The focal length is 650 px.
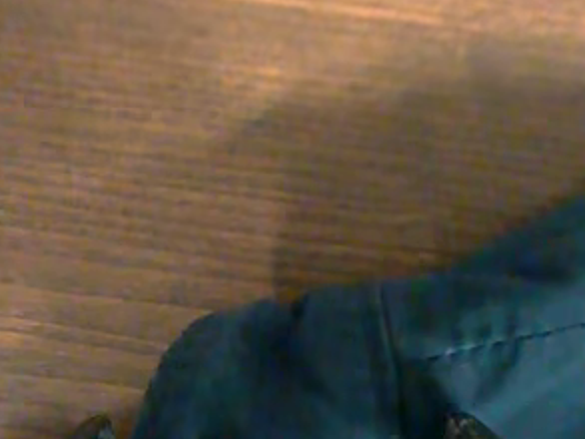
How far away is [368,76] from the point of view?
0.147 meters

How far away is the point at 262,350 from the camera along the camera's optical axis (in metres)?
0.115

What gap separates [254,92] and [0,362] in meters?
0.079

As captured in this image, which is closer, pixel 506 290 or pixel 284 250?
pixel 506 290

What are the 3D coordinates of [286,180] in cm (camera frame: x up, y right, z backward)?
(0.9, -0.1, -14.4)

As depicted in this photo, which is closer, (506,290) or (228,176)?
(506,290)

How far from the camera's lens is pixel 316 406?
0.109m

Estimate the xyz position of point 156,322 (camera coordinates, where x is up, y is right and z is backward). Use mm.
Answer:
(-22, -29, -139)

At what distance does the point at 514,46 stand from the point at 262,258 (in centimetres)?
7.6

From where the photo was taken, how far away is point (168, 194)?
141 mm

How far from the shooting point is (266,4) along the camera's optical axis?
14.7 cm

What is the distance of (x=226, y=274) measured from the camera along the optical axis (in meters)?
0.141

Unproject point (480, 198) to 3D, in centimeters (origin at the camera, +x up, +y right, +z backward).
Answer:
(0.5, 4.2, -14.6)

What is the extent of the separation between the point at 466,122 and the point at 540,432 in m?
0.068

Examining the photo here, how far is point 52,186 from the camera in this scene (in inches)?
5.51

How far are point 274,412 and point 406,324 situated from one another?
0.027 meters

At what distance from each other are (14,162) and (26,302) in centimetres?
3.0

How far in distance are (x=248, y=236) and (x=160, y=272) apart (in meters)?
0.020

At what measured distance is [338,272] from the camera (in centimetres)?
14.2

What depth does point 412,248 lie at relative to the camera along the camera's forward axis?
0.473ft

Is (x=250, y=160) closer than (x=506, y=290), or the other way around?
(x=506, y=290)
